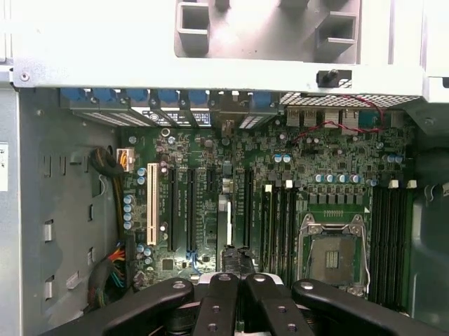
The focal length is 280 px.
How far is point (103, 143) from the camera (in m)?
0.264
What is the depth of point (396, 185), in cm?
28.8
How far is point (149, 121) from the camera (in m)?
0.253
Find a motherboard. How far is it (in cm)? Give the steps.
Location: (285, 195)
Endpoints: (123, 200), (379, 203)
Span in pixels = sqrt((379 - 123)^2 + (203 - 200)^2) = 256 px
Actual span: about 27.9 cm
Distance = focal length * actual span / span in pixels = 280 * 27.9 / 256 = 30.5 cm
